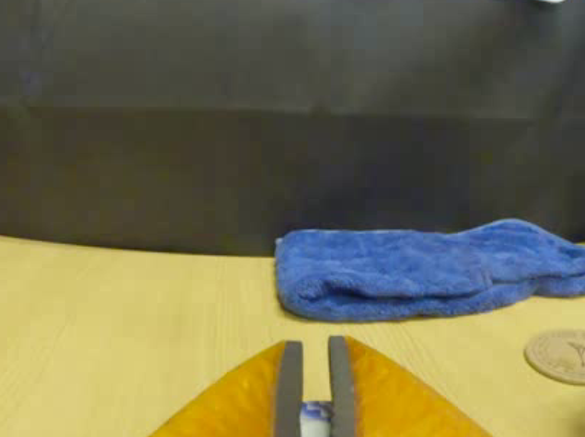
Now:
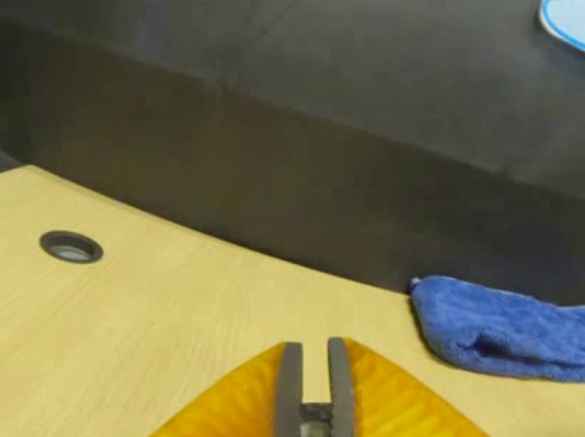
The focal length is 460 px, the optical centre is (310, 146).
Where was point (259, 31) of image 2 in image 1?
[44, 44]
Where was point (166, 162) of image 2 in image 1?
[10, 187]
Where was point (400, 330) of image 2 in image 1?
[255, 294]
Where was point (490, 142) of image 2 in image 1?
[295, 85]
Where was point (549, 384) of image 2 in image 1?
[431, 322]
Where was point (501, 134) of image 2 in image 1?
[306, 75]
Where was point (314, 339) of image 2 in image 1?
[152, 319]
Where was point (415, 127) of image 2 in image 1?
[212, 92]
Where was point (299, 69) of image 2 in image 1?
[88, 69]
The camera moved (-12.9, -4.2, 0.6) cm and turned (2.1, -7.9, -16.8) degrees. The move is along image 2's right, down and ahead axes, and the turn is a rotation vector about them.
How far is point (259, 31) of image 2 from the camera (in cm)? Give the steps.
Same point in image 1: (44, 44)
Lens distortion: too large to triangulate
Depth by eye ~ 46.2 cm
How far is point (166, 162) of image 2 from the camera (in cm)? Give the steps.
Same point in image 1: (10, 187)
Lens distortion: too large to triangulate
Depth by eye ~ 49.1 cm
